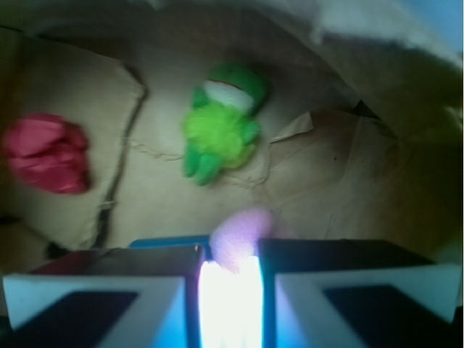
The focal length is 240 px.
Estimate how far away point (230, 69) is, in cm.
13.8
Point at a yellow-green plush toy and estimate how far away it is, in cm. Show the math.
Location: (221, 130)
Edges: (187, 114), (257, 135)
Size in pixels = √((257 - 187)² + (135 - 114)²) = 73 px
Physical size ≈ 4.4 cm
Depth = focal length × physical size / size in pixels = 240 × 4.4 / 73 = 14.5 cm
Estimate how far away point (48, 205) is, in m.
0.19
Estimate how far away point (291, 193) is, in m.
0.17
